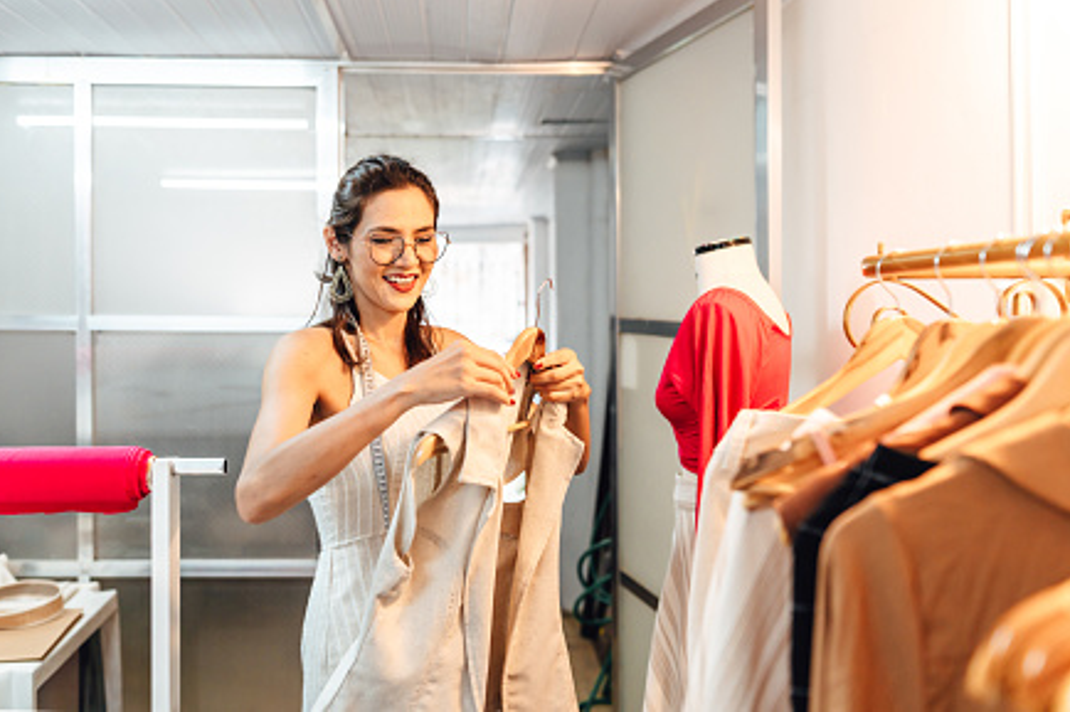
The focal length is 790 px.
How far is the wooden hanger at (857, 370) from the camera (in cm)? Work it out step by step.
Edges: (904, 312), (803, 416)
Actual size ≈ 18.1 cm
Size in the image = √((904 − 803)² + (416 − 312)²) = 145 px
Distance from the camera = focal length × actual size / size in the image = 790 × 18.1 / 145 = 98.6 cm
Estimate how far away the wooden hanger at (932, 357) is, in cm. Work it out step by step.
Edges: (888, 393), (963, 320)
Actual size ≈ 10.7 cm
Size in the image = √((963 − 888)² + (393 − 320)²) = 105 px
Distance from the camera = focal length × actual size / size in the image = 790 × 10.7 / 105 = 80.5 cm
